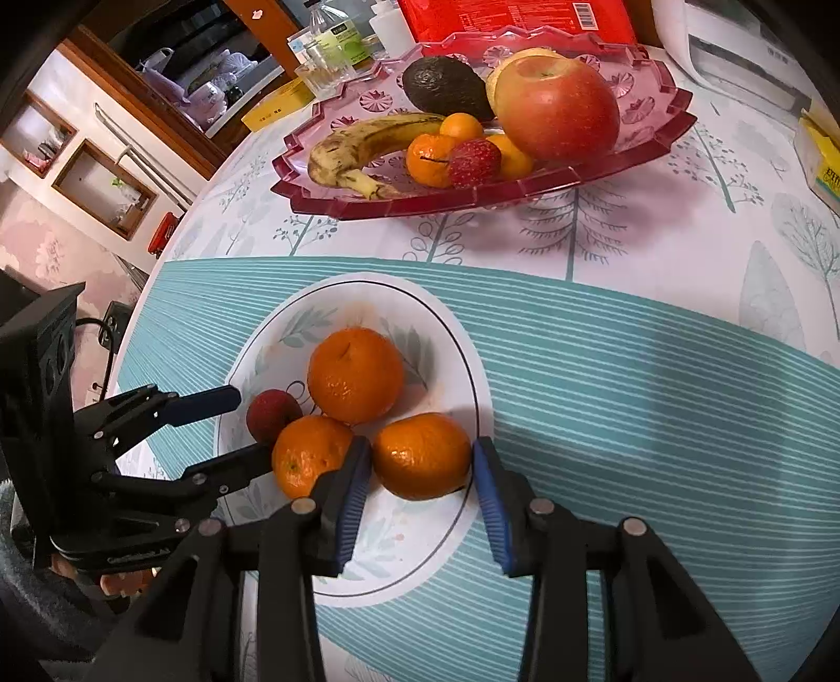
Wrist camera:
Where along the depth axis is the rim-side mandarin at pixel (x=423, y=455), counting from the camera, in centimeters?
around 11.0 cm
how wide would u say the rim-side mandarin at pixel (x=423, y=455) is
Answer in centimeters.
around 3.7 cm
